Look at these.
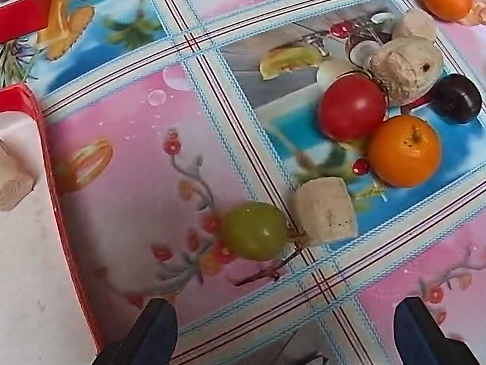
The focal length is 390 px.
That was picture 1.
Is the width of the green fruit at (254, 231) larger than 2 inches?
No.
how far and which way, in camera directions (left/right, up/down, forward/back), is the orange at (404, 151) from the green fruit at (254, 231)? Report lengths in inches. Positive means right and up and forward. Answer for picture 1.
+2.6, +1.4, +0.5
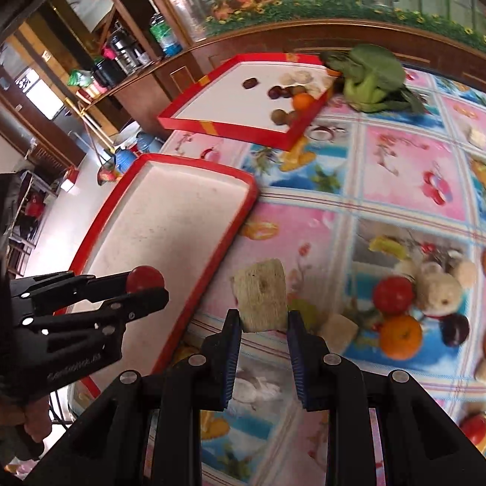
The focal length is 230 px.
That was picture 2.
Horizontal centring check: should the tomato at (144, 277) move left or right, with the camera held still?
right
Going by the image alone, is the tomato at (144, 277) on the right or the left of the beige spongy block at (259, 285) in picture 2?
left
